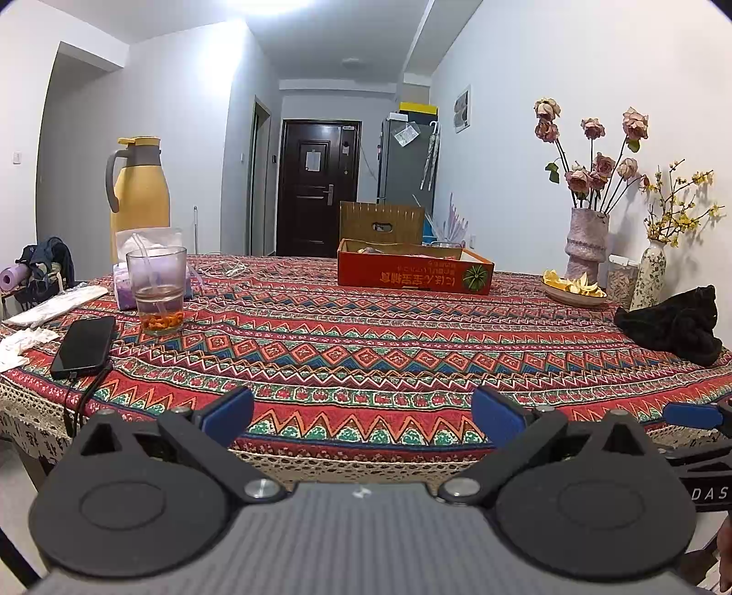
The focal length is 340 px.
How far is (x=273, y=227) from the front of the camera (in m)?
4.862

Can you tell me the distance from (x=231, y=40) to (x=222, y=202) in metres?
1.613

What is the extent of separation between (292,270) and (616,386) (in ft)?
2.293

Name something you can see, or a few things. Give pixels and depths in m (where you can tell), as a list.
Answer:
- glass (158, 286)
- red cardboard tray (414, 273): 0.680 m
- patterned tabletop (366, 348): 0.408 m

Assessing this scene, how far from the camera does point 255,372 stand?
33.1 centimetres

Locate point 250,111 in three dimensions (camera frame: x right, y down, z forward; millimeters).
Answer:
(-1226, -2095, 3147)

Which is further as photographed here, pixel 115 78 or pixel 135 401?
pixel 115 78

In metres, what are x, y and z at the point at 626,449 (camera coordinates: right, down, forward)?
(0.072, 0.039, 0.066)

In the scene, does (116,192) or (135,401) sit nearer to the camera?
(135,401)

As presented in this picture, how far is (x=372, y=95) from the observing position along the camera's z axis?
4.385m

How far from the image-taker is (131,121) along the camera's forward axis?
2.412 m

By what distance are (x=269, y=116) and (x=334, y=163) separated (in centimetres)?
122.2

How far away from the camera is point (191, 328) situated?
1.367ft

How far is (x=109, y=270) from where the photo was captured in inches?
111.42

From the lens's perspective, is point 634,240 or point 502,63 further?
point 502,63

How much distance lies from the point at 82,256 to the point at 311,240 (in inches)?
128.00

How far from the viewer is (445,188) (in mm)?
2864

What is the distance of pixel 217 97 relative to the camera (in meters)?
2.452
